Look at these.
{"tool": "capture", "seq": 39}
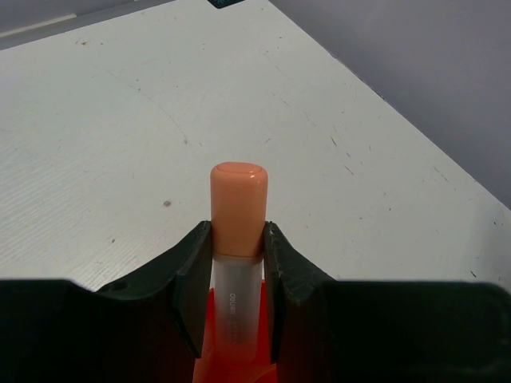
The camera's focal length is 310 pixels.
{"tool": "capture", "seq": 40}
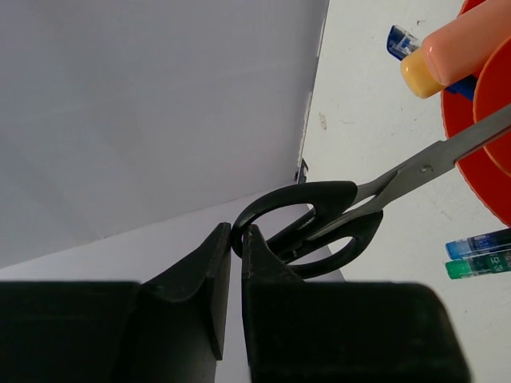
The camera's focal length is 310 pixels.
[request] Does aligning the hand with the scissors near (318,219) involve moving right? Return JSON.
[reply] {"answer": true}
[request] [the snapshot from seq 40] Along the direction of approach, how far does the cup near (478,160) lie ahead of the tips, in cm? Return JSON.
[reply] {"answer_cm": 4.1}
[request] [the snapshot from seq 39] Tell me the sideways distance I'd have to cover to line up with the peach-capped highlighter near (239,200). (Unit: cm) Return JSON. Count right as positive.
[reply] {"right_cm": 0.1}
